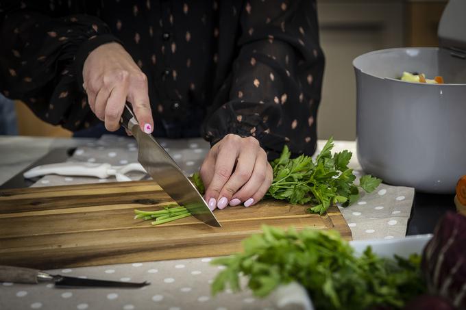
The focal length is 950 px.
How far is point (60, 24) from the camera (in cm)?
151.4
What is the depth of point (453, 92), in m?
1.29
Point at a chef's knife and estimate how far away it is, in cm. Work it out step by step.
Pixel: (166, 172)
Endpoints: (121, 115), (216, 226)
Size in pixels = sqrt((216 - 121)^2 + (226 - 115)^2) = 146 px
True size ≈ 19.8 cm
Distance = focal length * true size / size in pixels = 950 * 19.8 / 146 = 128.8 cm
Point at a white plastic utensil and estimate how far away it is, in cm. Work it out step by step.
Pixel: (86, 170)
Endpoints: (22, 174), (144, 170)
Size in pixels = sqrt((144 - 22)^2 + (174 - 170)^2) = 122 px
True size ≈ 19.1 cm
Distance = focal length * true size / size in pixels = 950 * 19.1 / 122 = 148.7 cm
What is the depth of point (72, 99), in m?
1.56
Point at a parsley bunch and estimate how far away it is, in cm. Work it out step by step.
Pixel: (314, 180)
Endpoints: (192, 178), (381, 180)
Size in pixels = sqrt((381 - 192)^2 + (180 - 178)^2) = 189 px
True size ≈ 26.7 cm
Distance = focal length * true size / size in pixels = 950 * 26.7 / 189 = 134.2 cm
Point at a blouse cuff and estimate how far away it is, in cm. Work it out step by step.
Pixel: (248, 131)
Endpoints: (206, 125), (288, 141)
Size in pixels = sqrt((288 - 206)^2 + (141 - 125)^2) = 84 px
True size ≈ 12.6 cm
Distance = focal length * true size / size in pixels = 950 * 12.6 / 84 = 142.5 cm
